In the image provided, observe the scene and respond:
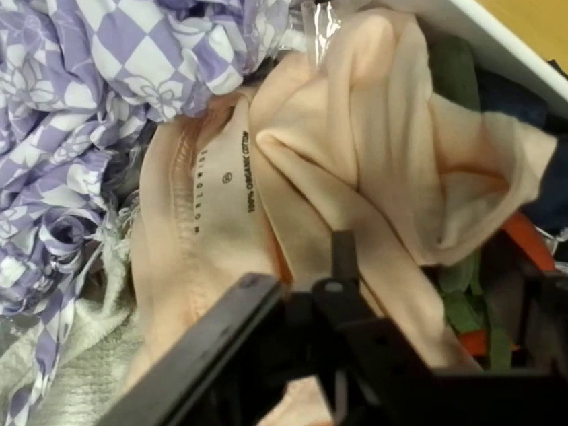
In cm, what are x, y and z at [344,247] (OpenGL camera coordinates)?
(1.9, -1.1, -15.1)

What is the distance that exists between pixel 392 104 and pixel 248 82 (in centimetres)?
9.0

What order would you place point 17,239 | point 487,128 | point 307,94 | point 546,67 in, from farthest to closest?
1. point 17,239
2. point 307,94
3. point 546,67
4. point 487,128

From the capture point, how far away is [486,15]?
0.609 feet

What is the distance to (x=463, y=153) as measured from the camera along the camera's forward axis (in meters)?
0.158

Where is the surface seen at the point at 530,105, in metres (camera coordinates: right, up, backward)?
(0.110, 0.048, -0.210)

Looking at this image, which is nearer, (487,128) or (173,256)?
(487,128)

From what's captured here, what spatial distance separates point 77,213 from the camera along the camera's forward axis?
0.264 m

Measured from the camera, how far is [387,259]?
0.169m

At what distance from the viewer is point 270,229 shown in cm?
19.3

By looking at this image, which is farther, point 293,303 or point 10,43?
point 10,43

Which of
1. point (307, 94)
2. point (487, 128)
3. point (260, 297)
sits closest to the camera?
point (260, 297)

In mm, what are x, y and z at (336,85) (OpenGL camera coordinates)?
(23, 56, -215)

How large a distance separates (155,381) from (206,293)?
0.097 metres

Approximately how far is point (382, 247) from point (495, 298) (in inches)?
1.63

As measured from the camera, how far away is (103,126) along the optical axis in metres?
0.233

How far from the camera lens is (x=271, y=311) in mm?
115

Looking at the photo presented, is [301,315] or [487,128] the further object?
[487,128]

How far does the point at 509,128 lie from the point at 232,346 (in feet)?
0.337

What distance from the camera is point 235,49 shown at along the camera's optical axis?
21.3 centimetres

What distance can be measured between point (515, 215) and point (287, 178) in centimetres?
10.6

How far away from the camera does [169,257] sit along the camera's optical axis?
0.206 meters

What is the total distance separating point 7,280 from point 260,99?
0.510 feet
